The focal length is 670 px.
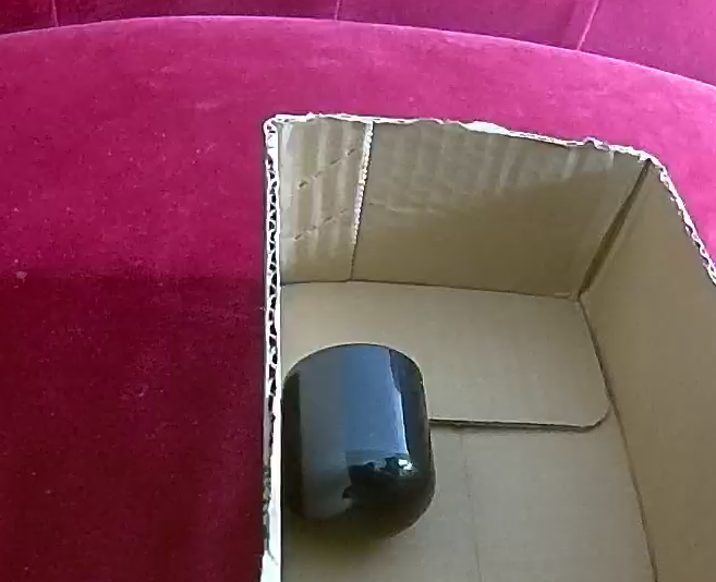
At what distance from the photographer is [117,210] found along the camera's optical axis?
252 millimetres

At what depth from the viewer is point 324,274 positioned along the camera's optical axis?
0.728 feet

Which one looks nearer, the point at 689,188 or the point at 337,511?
the point at 337,511

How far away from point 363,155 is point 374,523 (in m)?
0.10

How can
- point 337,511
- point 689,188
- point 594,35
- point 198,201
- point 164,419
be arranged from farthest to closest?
point 594,35
point 689,188
point 198,201
point 164,419
point 337,511

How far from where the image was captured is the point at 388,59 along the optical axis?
0.37 metres

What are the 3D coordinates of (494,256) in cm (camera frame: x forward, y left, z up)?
(22.1, -4.5, 1.3)

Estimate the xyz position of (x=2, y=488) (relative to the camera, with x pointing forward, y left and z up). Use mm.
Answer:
(170, 104, -55)

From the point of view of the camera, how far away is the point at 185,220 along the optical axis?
25.3cm

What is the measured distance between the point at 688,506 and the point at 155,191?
0.22 m

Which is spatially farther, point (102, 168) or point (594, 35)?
point (594, 35)

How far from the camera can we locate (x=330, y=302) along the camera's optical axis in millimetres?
220

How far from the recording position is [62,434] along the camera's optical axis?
18.5 centimetres

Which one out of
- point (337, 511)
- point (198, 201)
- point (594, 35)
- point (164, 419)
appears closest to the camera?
point (337, 511)

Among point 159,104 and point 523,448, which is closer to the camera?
point 523,448

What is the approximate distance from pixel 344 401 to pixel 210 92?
21.8cm

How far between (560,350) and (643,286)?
3.8 centimetres

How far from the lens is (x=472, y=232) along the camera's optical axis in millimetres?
214

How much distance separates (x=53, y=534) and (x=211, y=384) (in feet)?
0.22

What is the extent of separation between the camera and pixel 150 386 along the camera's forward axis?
0.20 metres

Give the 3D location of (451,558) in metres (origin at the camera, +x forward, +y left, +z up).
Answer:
(0.168, -0.027, -0.071)

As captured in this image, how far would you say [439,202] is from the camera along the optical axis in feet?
0.68

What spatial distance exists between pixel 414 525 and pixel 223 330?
91mm
